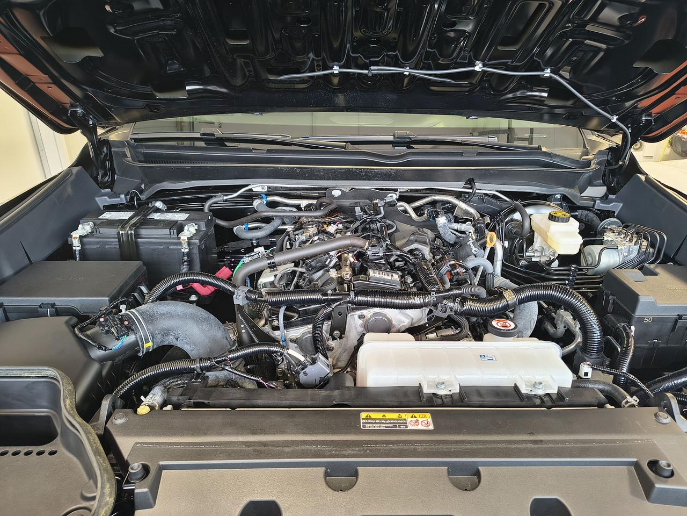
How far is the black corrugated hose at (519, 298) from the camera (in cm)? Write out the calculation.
Edge pixels: (451, 303), (603, 357)
Physical span ≈ 32.1 cm
Span in pixels = √((603 - 451)² + (357 - 303)²) = 161 px
Focal length ≈ 480 px
Distance from the camera = focal length × physical span / span in pixels = 480 × 32.1 / 161 = 95.7 cm
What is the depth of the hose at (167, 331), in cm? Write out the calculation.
Edge pixels: (85, 333), (225, 327)
Physical span ≈ 27.3 cm
Span in pixels = √((225 - 85)² + (333 - 327)²) = 140 px
Distance from the camera = focal length × physical span / span in pixels = 480 × 27.3 / 140 = 93.6 cm
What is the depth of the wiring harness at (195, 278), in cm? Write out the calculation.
Edge pixels: (148, 293), (257, 291)
Physical span ≈ 22.7 cm
Span in pixels = √((257 - 148)² + (293 - 291)²) = 109 px
Distance from the camera = focal length × physical span / span in pixels = 480 × 22.7 / 109 = 100.0 cm
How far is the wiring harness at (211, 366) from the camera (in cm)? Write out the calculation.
Edge pixels: (113, 392), (286, 347)
Physical span ≈ 32.0 cm
Span in pixels = √((286 - 113)² + (392 - 347)²) = 179 px
Distance from the camera = focal length × physical span / span in pixels = 480 × 32.0 / 179 = 85.8 cm
